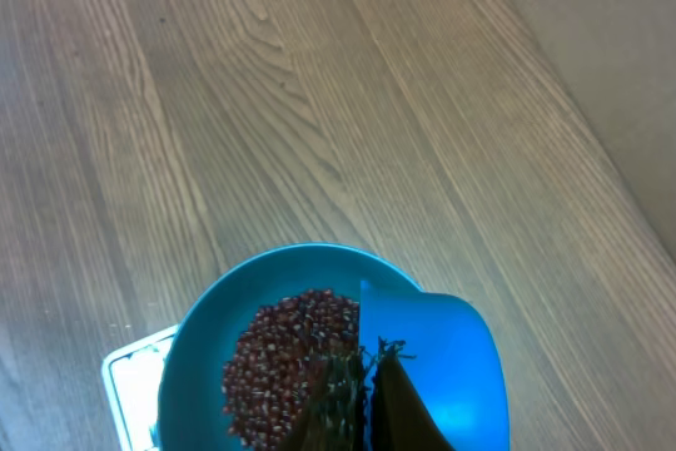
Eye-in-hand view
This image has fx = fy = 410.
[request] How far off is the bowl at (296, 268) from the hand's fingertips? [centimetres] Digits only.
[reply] 17.6
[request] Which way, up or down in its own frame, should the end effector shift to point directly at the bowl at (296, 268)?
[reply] down
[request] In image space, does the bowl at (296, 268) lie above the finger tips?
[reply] yes
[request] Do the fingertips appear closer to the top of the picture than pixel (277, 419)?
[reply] yes
